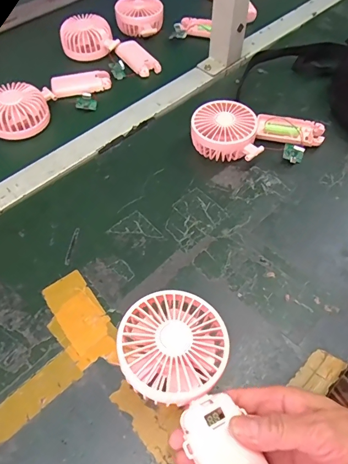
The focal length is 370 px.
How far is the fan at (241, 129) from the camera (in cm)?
50.7
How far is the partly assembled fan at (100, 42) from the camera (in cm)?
60.7
